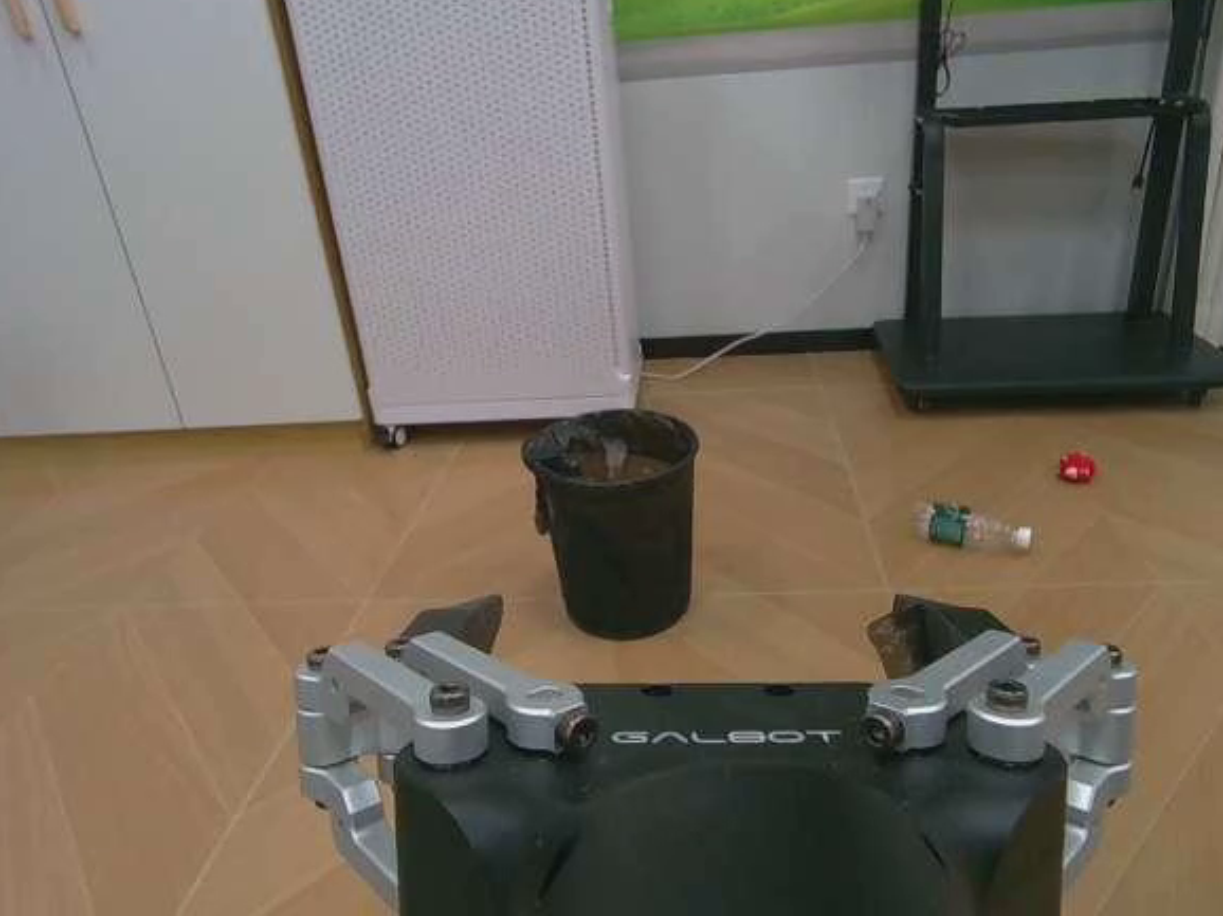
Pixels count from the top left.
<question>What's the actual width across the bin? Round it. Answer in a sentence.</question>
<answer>I'd put it at 0.2 meters.</answer>
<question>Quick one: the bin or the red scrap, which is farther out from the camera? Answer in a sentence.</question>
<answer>The more distant is the red scrap.</answer>
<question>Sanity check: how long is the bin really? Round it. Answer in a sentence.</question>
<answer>I make the bin about 0.3 meters.</answer>
